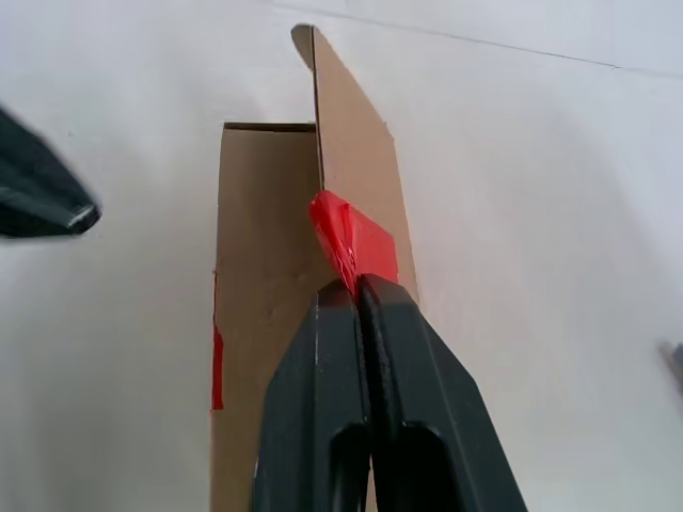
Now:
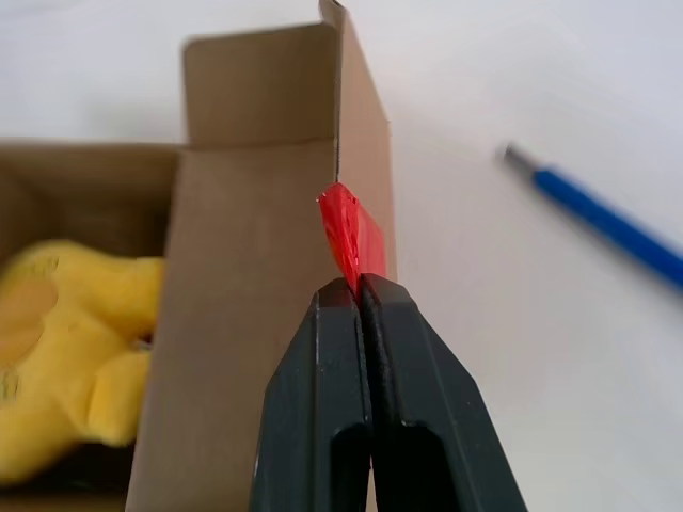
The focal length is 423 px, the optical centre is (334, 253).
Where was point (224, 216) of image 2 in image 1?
hidden
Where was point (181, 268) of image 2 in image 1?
hidden
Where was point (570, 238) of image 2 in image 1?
out of view
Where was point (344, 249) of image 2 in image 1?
moved
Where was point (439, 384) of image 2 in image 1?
on the gripper
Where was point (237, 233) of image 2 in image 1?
hidden
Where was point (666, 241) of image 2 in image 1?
out of view
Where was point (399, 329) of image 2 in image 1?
on the gripper
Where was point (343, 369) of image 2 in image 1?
on the gripper
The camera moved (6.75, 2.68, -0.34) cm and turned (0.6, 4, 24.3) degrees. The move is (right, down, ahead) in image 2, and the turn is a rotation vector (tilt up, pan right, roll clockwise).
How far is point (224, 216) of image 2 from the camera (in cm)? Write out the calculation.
Match in image 1: hidden, so can't triangulate
Estimated depth ≈ 17.2 cm
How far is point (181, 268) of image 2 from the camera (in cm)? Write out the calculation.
Match in image 1: hidden, so can't triangulate
Estimated depth ≈ 16.9 cm
